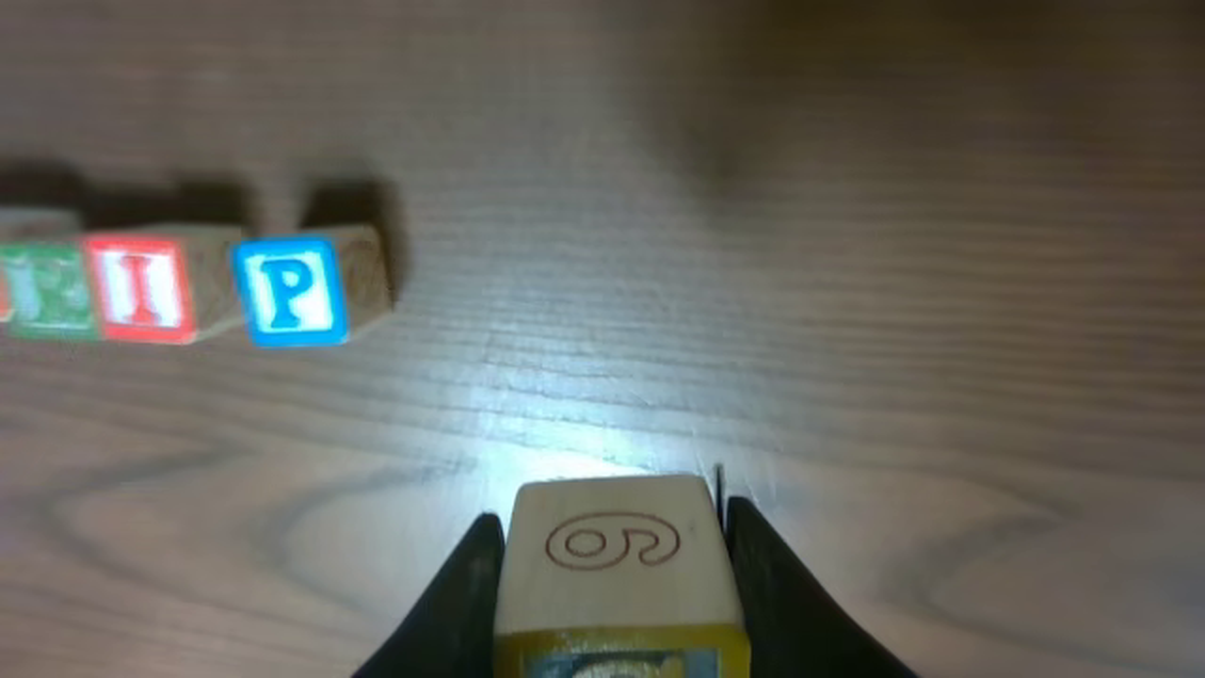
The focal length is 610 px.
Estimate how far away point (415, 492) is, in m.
0.220
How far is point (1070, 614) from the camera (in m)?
0.205
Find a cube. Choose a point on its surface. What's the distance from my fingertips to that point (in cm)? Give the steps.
Where the fingertips would meet: pixel (595, 560), depth ≈ 9.5 cm
Cube: pixel (315, 294), depth ≈ 16.9 cm
Forward = object depth - fingertip depth = 16.9 - 9.5 = 7.4 cm
Right of the fingertips ≈ -7.8 cm
Down from the fingertips ≈ -4.6 cm
Distance = sqrt(forward^2 + right^2 + down^2) = sqrt(7.4^2 + (-7.8)^2 + (-4.6)^2) = 11.7 cm
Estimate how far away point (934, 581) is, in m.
0.207
